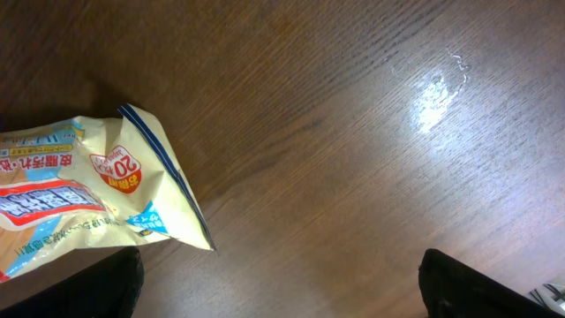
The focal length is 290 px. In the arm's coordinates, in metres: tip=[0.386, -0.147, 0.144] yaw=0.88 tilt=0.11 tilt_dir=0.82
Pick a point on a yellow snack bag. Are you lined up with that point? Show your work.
Yellow snack bag: pixel (97, 193)
Where the gripper would land: (261, 122)
Offset right in the picture ~ -0.112 m
Offset up in the picture ~ -0.030 m
Picture right, in the arm's axes = (cos(yaw), sin(yaw)) = (cos(0.88), sin(0.88)) = (0.637, 0.771)
Picture up, in the arm's axes = (-sin(yaw), cos(yaw)) = (-0.771, 0.637)
Move = offset right * picture right + offset up * picture up = -0.112 * (0.637, 0.771) + (-0.030) * (-0.771, 0.637) = (-0.048, -0.105) m
New position = tip + move = (0.386, -0.147) + (-0.048, -0.105) = (0.338, -0.252) m
Length of the move = sqrt((-0.048)**2 + (-0.105)**2) = 0.115 m
Lined up (within 0.02 m)? 0.115 >= 0.02, so no
